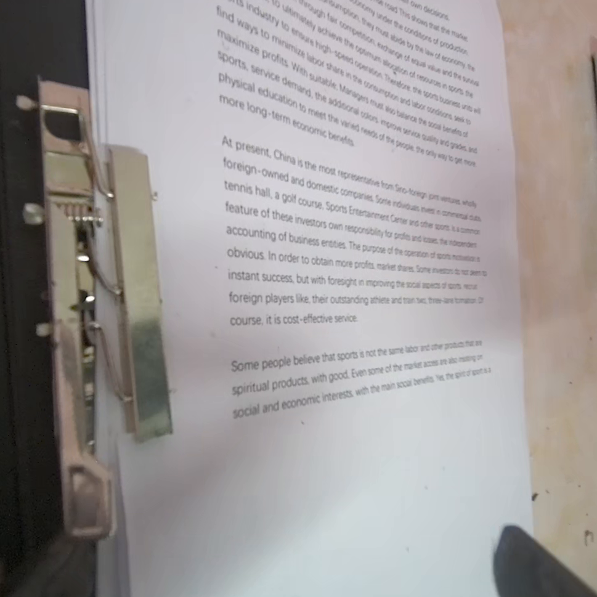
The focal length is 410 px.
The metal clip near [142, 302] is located 2.6 inches from the end effector's fingertips.
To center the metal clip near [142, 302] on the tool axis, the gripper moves 1.4 inches left and 1.6 inches up.
